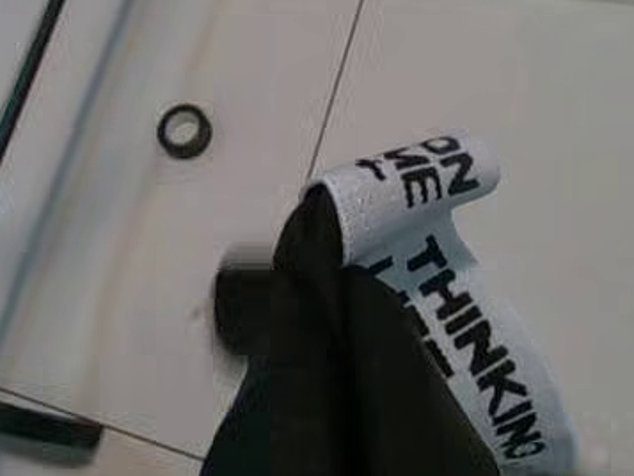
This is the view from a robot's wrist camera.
[request] Estimate the camera's range to the surface at <29, 178>. (Unit: cm) Number only.
[reply] 81.9
[request] What's the depth of the surface at <151, 269> in this frame? (Unit: cm) Number only.
[reply] 75.8
[request] Can you tell if the surface at <126, 428> is more than 29 centimetres away from the camera? Return a boolean.
[reply] true
[request] Work out how far the surface at <151, 269> is from the surface at <126, 428>. (Unit: cm) Number only.
[reply] 16.4
